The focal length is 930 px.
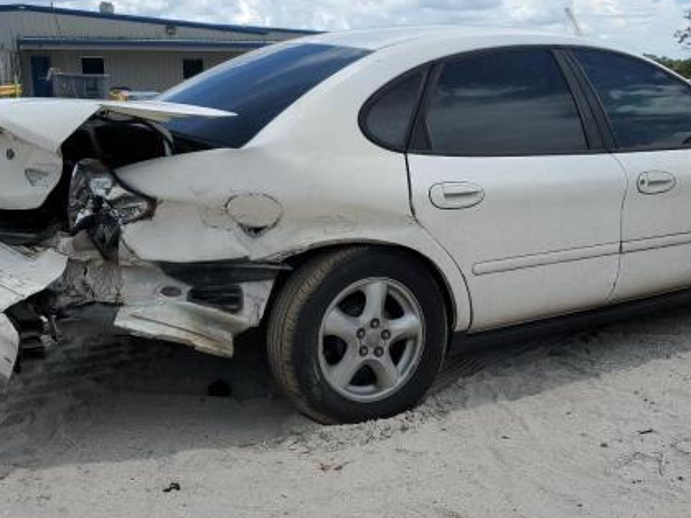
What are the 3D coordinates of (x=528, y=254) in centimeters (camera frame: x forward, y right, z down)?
(394, 79, -2)

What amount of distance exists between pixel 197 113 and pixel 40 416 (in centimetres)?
144

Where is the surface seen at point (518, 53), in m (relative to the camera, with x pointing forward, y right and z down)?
(4.14, 0.79, -0.93)

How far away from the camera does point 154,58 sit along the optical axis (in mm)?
44633

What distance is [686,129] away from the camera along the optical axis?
461 centimetres

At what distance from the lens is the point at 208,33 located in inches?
1777

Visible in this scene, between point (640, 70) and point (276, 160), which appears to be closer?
point (276, 160)

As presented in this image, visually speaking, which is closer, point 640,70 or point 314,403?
point 314,403

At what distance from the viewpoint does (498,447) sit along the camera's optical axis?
3567mm

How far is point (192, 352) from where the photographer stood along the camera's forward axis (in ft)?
14.9

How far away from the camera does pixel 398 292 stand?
3.69 metres

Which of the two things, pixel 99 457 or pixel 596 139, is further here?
pixel 596 139

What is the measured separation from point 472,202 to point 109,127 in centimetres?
145

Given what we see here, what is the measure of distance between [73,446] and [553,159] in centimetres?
231

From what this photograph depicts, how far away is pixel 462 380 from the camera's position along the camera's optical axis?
4.25 meters

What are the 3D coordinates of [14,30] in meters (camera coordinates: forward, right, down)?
(42.15, -14.63, -10.13)

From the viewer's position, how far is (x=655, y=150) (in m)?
4.40

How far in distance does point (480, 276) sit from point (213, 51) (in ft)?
141

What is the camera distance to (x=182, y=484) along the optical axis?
3331 millimetres

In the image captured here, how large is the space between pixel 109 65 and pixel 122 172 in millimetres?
42600

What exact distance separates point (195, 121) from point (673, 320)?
2903 mm
